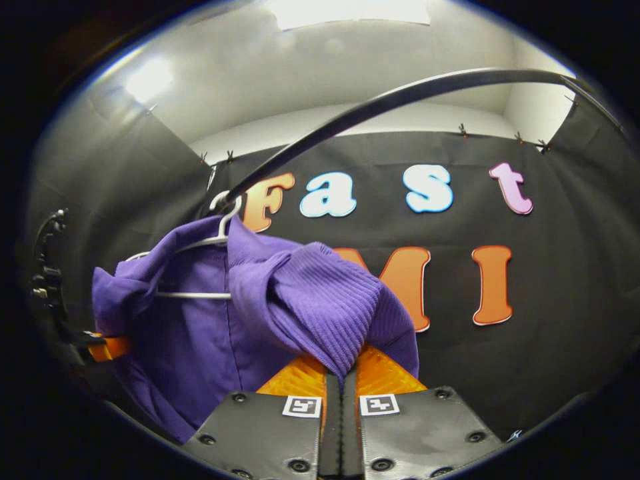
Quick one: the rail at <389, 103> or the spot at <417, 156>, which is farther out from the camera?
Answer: My answer is the spot at <417, 156>.
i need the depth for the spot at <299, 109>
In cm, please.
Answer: Maybe 190.5 cm.
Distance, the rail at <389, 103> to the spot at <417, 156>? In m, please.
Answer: 0.875 m
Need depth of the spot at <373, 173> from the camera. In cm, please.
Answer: Around 87.7 cm.
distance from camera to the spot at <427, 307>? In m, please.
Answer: Roughly 0.601 m from the viewpoint.
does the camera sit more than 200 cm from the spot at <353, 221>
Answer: No.
